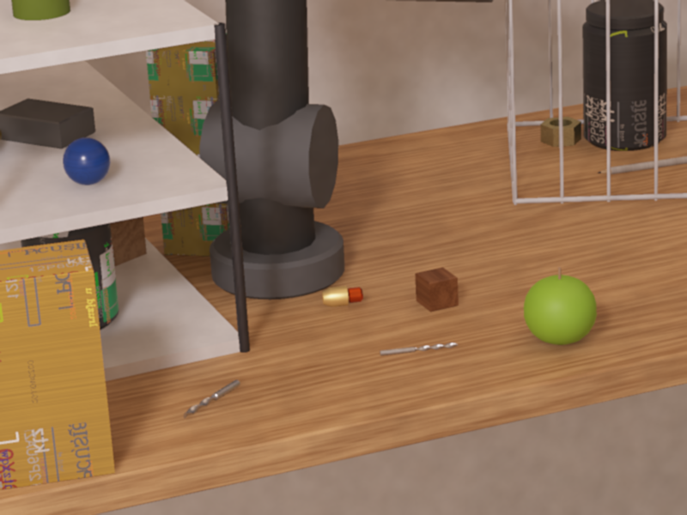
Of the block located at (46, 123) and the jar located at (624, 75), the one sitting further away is the jar.
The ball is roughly 4 centimeters across.
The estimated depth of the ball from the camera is 171 centimeters.
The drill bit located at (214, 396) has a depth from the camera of 168 centimeters.
